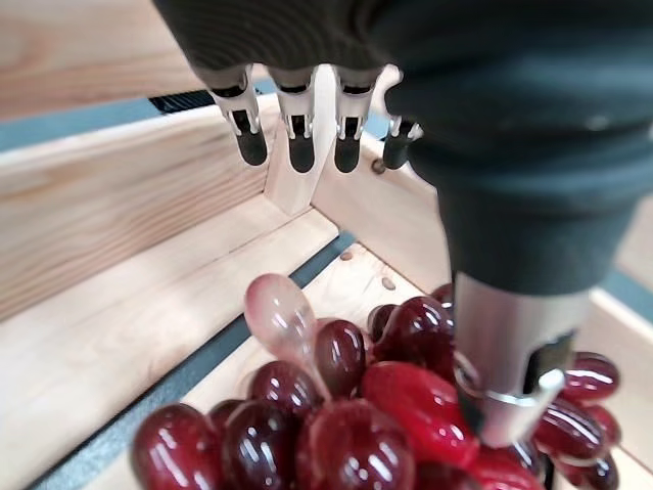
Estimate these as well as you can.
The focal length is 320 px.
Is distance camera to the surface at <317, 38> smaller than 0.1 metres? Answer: Yes.
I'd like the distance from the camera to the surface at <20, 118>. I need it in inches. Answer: 6.5 inches, roughly.
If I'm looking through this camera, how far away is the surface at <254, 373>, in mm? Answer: Maybe 110 millimetres.
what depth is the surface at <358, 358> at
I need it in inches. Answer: Roughly 4.5 inches from the viewpoint.
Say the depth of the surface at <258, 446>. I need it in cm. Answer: Roughly 8.3 centimetres from the viewpoint.
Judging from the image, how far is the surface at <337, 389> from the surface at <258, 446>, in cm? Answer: It's about 3.2 centimetres.
